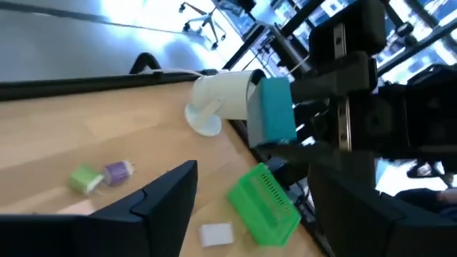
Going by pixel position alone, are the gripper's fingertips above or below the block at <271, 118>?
below
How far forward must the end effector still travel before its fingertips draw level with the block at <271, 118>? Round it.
about 0.02 m
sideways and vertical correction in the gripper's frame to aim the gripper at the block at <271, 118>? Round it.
0.01 m to the right, 0.02 m up
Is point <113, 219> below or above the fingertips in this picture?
below
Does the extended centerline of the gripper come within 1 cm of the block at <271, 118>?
no
